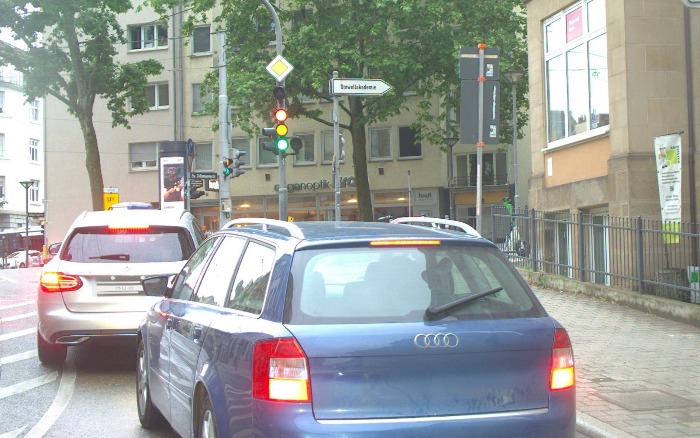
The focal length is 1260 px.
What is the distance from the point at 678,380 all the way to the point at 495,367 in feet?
17.6

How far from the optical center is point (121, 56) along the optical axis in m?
51.8

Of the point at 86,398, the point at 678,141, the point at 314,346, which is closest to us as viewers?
the point at 314,346

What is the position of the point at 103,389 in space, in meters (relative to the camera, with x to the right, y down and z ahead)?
(-2.06, 1.41, 10.56)

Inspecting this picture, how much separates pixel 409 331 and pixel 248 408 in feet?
2.51

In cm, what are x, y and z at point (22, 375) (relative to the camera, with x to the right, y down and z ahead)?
(-298, 141, 1148)

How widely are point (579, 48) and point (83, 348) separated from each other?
37.6 feet

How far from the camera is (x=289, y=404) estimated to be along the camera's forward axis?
18.0 ft

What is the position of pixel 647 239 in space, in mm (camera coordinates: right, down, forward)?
(4168, 289, 17741)

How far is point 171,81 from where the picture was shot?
63866mm

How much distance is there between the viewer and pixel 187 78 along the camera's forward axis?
6321 centimetres

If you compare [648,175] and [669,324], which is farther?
[648,175]

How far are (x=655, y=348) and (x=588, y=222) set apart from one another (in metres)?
7.43

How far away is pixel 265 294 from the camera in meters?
6.12

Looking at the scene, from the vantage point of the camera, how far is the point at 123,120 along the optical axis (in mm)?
64646

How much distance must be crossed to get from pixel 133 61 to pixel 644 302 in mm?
51457

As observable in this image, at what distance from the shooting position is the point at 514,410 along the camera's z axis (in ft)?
18.0

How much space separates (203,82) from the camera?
6301 cm

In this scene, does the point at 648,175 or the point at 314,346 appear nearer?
the point at 314,346

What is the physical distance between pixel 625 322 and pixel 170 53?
5125cm

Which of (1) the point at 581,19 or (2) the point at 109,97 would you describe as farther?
(2) the point at 109,97

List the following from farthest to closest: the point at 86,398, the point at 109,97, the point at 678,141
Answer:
the point at 109,97 → the point at 678,141 → the point at 86,398

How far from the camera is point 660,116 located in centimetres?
1793
